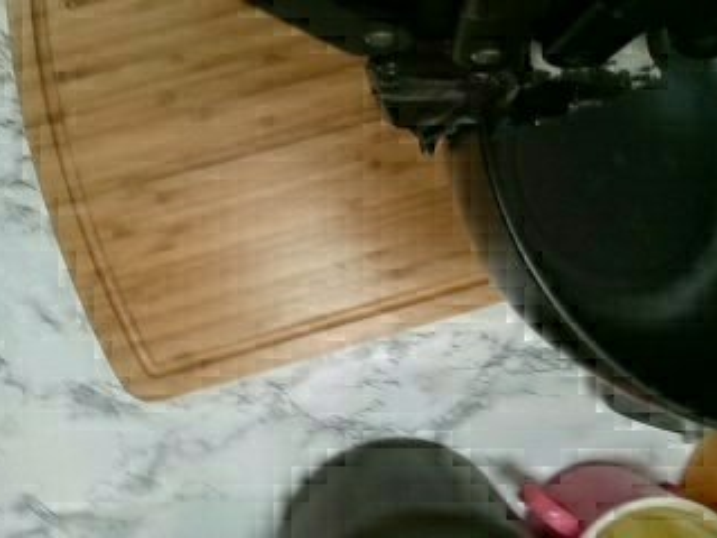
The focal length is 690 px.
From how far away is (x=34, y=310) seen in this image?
0.444m

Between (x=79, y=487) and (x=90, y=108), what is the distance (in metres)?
0.248

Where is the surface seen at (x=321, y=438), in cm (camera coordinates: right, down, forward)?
(-2.5, 11.5, 46.9)

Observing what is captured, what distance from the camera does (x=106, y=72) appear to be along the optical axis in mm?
422

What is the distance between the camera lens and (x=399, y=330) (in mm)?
450

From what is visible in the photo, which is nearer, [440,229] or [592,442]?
[440,229]

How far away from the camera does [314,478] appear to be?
0.467 m

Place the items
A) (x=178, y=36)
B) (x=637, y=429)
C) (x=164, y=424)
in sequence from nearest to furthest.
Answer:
(x=178, y=36)
(x=164, y=424)
(x=637, y=429)

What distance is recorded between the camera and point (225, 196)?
43.3 cm

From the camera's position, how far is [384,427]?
1.549 ft

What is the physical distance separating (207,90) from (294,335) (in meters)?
0.164

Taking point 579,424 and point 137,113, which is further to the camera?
point 579,424

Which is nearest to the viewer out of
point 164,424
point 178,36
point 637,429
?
point 178,36

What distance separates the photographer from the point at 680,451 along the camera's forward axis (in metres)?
0.492

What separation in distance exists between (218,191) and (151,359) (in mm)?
115

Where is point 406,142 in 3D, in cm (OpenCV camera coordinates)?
(3.1, -8.1, 44.2)

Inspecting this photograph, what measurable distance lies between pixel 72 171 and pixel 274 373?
0.599ft

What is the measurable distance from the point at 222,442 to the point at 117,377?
0.272 feet

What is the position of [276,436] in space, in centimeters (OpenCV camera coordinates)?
(-5.5, 11.3, 46.6)

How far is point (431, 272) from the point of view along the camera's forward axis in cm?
44.9

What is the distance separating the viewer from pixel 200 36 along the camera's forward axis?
426 mm

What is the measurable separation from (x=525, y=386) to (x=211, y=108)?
0.913ft

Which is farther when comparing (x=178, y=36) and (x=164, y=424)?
(x=164, y=424)
